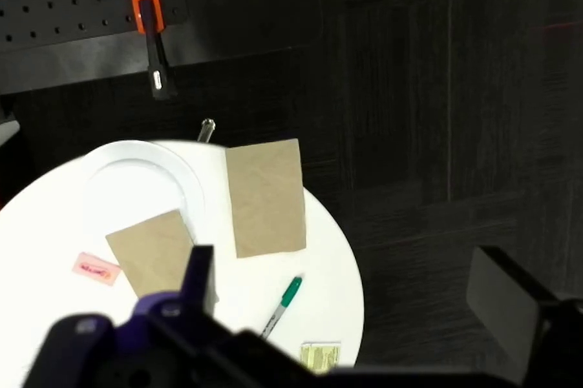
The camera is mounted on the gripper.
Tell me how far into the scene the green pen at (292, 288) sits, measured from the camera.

The green pen at (292, 288) is at a depth of 72.1 centimeters.

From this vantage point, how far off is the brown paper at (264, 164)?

The distance from the camera to the brown paper at (264, 164) is 65.3 centimeters.

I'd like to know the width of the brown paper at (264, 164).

The real width of the brown paper at (264, 164) is roughly 10.3 centimeters.

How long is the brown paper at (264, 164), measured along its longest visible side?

Measured end to end, the brown paper at (264, 164) is approximately 16.1 centimeters.

